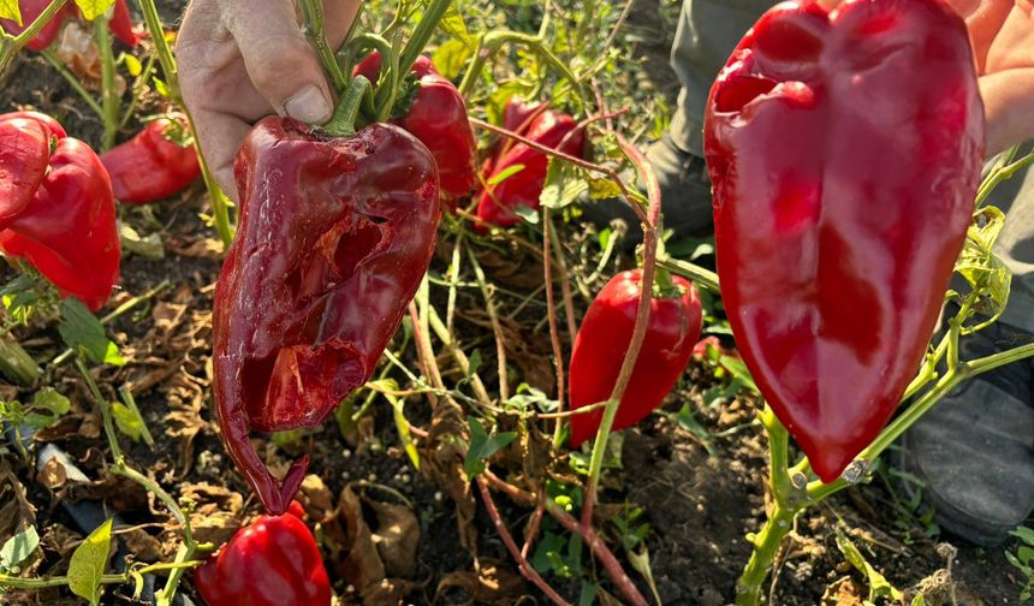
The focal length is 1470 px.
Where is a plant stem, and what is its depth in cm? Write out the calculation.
Pixel: (107, 82)
Endpoints: (102, 15), (112, 147)
Span in pixels = √((112 − 102)² + (147 − 15)²) = 132 px
Physical span ≈ 8.5 cm
Depth = focal length × physical span / span in pixels = 1470 × 8.5 / 132 = 94.7 cm
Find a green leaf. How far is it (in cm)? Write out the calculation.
Pixel: (87, 333)
Endpoints: (61, 302), (114, 364)
Span in pixels = √((114 − 61)² + (364 − 302)²) = 82 px
Physical span ≈ 4.3 cm
Depth = focal length × physical span / span in pixels = 1470 × 4.3 / 82 = 77.1 cm
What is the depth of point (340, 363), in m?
0.641
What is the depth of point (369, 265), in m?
0.637
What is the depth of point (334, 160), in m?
0.619
